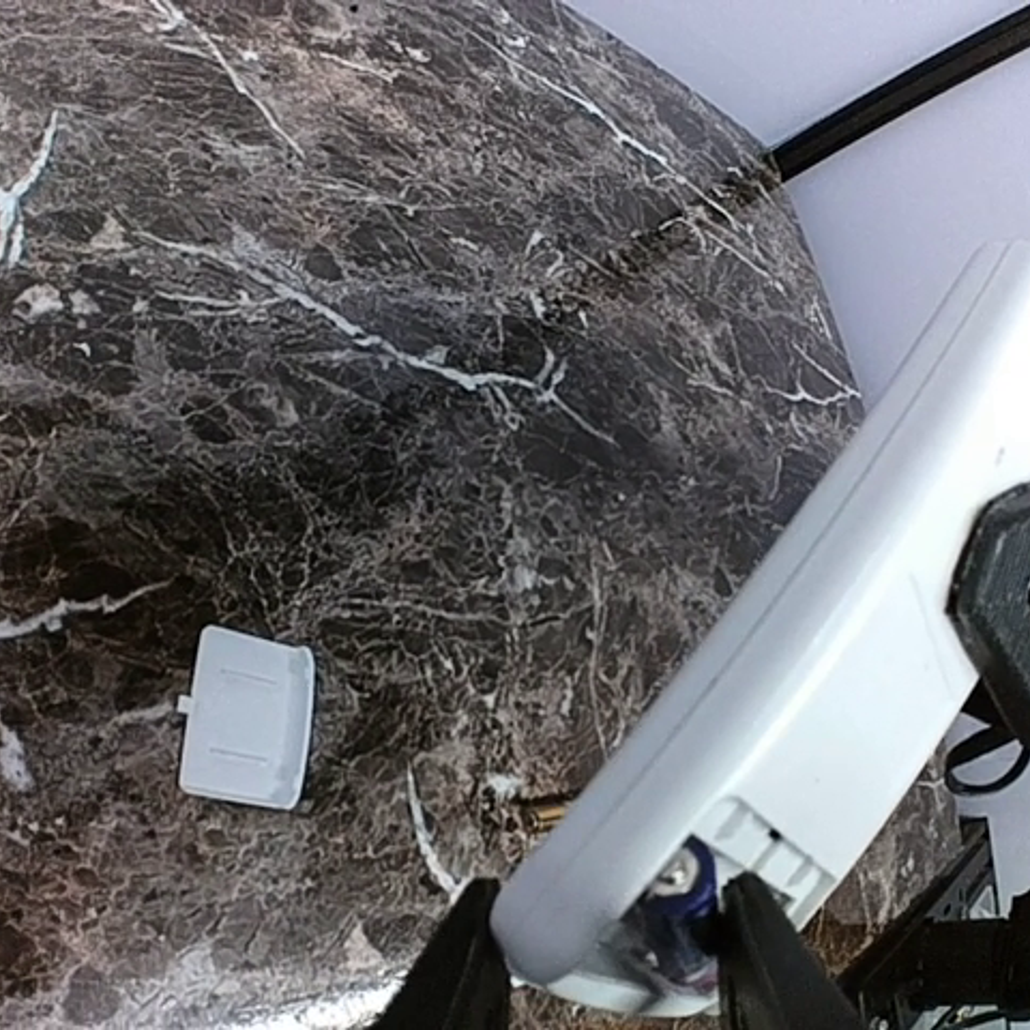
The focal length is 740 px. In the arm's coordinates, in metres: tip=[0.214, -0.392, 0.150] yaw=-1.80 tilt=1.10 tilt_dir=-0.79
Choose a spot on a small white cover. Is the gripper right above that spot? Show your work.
Small white cover: at (252, 702)
Where the gripper would land: (615, 908)
Error right in the picture ~ -0.009 m
Error up in the picture ~ 0.045 m
Picture right, in the arm's axes = (cos(yaw), sin(yaw)) = (cos(-1.80), sin(-1.80)) = (-0.227, -0.974)
Picture up, in the arm's axes = (-sin(yaw), cos(yaw)) = (0.974, -0.227)
Move = error right * picture right + error up * picture up = -0.009 * (-0.227, -0.974) + 0.045 * (0.974, -0.227) = (0.046, -0.001) m
Target = tip + move = (0.214, -0.392) + (0.046, -0.001) = (0.260, -0.393) m
Distance to move = sqrt(0.046**2 + (-0.001)**2) = 0.046 m
Lined up (within 0.02 m)? 0.046 >= 0.02, so no
